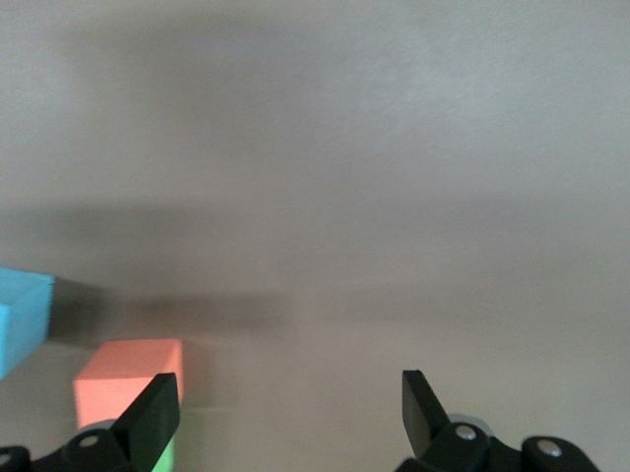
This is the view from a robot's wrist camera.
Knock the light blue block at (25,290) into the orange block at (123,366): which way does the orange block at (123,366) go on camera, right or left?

right

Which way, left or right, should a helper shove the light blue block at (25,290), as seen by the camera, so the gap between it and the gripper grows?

left

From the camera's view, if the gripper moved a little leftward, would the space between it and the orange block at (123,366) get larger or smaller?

smaller

